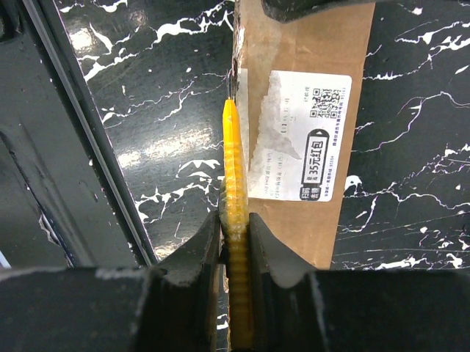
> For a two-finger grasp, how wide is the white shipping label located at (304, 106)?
4.9cm
